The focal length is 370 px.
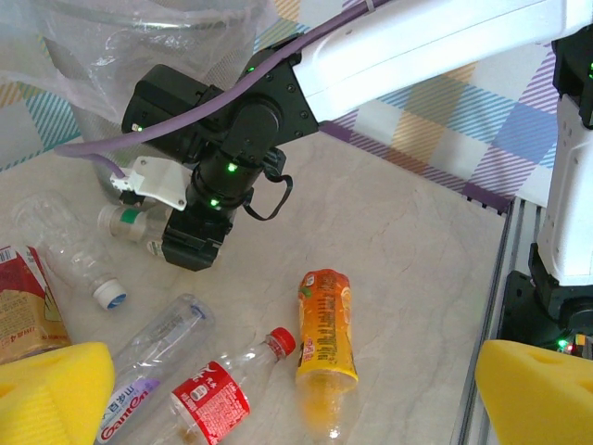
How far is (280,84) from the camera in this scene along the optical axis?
0.260m

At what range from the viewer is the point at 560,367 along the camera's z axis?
0.073 m

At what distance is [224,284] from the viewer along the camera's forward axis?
1.536ft

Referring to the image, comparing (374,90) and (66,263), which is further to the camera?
(66,263)

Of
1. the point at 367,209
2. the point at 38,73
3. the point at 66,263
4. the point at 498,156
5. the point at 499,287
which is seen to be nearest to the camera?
the point at 38,73

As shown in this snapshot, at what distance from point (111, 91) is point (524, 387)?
37.0cm

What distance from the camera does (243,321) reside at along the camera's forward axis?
0.436 m

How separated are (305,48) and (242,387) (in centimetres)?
29.7

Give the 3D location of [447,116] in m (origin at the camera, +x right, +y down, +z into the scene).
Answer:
(0.297, -0.203, 0.684)

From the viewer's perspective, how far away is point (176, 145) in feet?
1.017

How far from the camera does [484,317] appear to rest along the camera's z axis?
493mm

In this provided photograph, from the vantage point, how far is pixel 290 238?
0.540 meters

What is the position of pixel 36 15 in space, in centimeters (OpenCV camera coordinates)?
(-22.0, -18.0, 31.2)

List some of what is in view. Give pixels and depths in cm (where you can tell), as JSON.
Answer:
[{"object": "red-labelled clear bottle", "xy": [208, 394]}, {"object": "blue-capped clear bottle", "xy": [65, 247]}, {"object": "orange bottle", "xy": [324, 338], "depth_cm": 37.1}, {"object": "blue-labelled clear bottle", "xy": [148, 362]}]

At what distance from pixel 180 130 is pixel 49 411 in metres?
0.258

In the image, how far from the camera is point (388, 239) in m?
0.568

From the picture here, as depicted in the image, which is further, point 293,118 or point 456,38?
point 293,118

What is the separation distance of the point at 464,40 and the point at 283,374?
34.9cm
